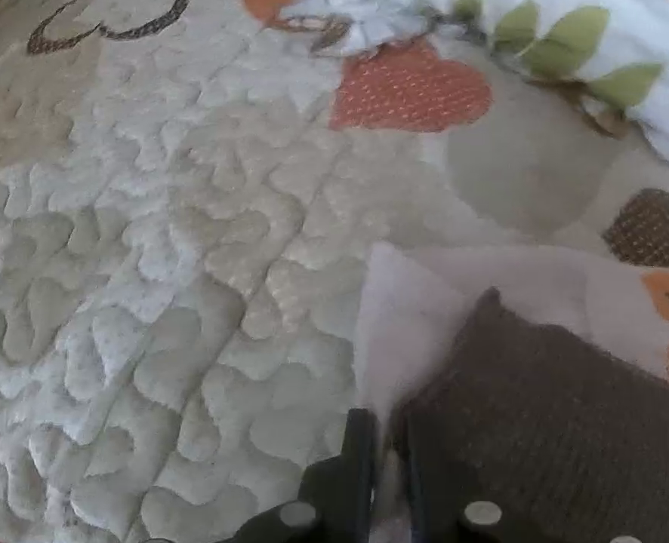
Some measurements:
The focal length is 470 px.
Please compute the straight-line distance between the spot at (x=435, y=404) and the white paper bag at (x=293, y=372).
Not in frame.
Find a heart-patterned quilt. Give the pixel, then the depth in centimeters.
(x=107, y=277), 15.8 centimeters
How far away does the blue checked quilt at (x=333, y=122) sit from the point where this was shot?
No blue checked quilt in this image.
